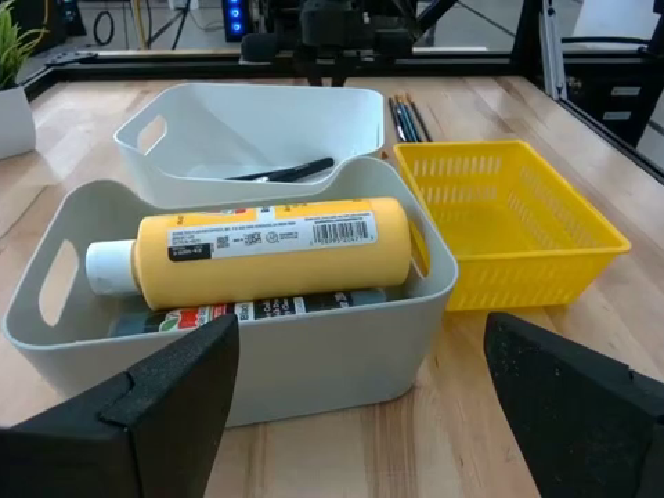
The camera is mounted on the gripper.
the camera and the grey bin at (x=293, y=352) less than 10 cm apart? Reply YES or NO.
NO
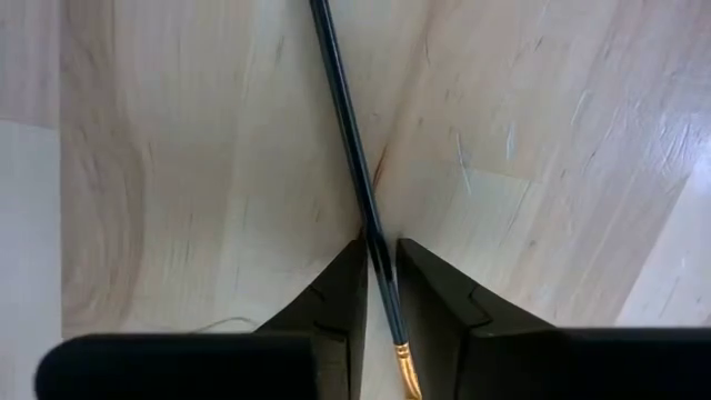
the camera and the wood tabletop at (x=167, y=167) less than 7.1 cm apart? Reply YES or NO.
NO
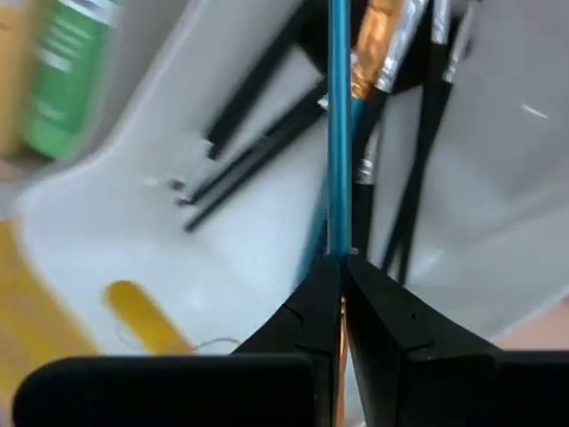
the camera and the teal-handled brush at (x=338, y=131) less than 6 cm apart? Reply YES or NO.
NO
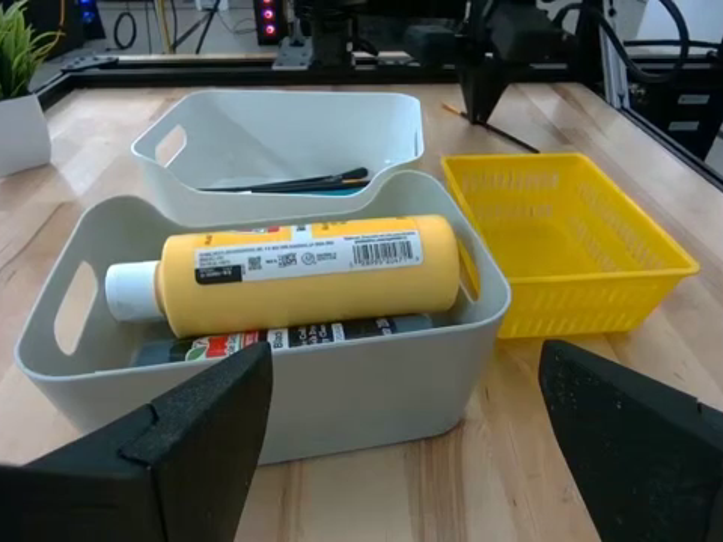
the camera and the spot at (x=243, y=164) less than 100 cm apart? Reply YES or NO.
YES
